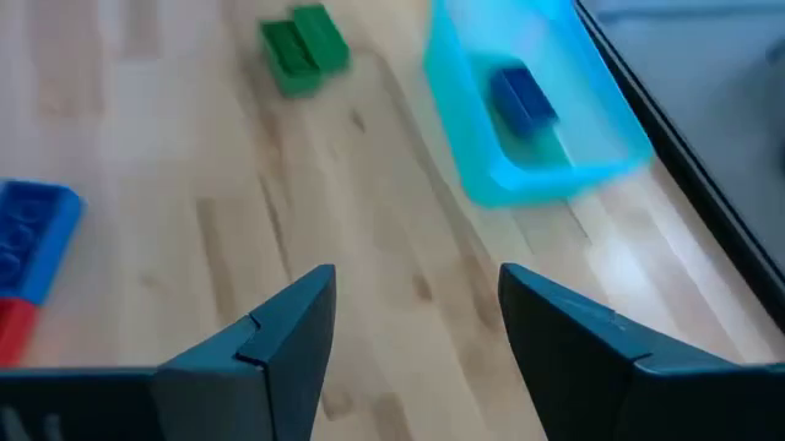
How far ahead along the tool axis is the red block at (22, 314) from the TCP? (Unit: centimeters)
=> 7.3 centimeters
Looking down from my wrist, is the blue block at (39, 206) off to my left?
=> yes
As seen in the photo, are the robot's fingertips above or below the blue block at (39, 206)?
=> below
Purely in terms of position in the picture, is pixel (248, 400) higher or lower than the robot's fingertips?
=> lower
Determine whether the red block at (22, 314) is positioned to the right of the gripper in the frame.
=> no
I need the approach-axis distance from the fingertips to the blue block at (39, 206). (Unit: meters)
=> 0.109 meters
